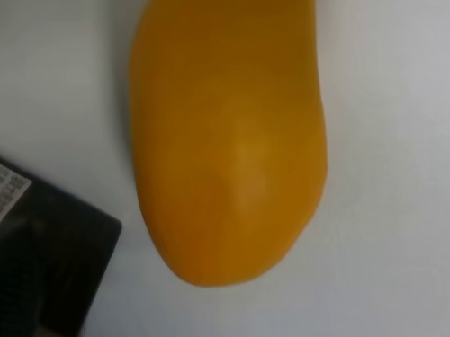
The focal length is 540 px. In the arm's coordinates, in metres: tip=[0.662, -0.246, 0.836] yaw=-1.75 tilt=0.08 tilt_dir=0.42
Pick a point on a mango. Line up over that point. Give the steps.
Mango: pixel (230, 112)
Going straight down, the gripper lands at: (276, 175)
Offset right in the picture ~ -0.014 m
Offset up in the picture ~ 0.020 m
Picture right, in the arm's axes = (cos(yaw), sin(yaw)) = (cos(-1.75), sin(-1.75)) = (-0.178, -0.984)
Picture up, in the arm's axes = (-sin(yaw), cos(yaw)) = (0.984, -0.178)
Move = offset right * picture right + offset up * picture up = -0.014 * (-0.178, -0.984) + 0.020 * (0.984, -0.178) = (0.022, 0.010) m
Target = tip + move = (0.662, -0.246) + (0.022, 0.010) = (0.684, -0.236) m
Distance to move = sqrt(0.022**2 + 0.010**2) = 0.024 m
Lined up before moving (within 0.02 m)? 0.024 >= 0.02, so no
